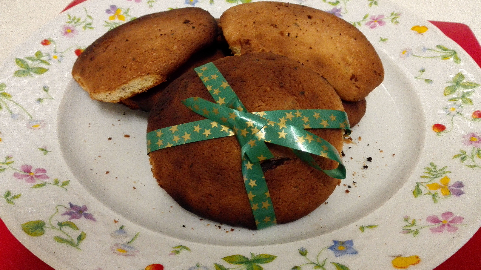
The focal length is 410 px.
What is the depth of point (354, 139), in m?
0.24
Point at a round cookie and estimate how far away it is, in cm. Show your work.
Pixel: (221, 156)
Opposite edges: (163, 187), (335, 91)
Apparent size = sqrt((335 - 163)^2 + (187 - 91)^2) = 197 px
Real size ≈ 9.2 cm
Depth = focal length * real size / apparent size = 410 * 9.2 / 197 = 19.1 cm
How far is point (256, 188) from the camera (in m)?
0.18
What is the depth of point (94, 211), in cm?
20.4
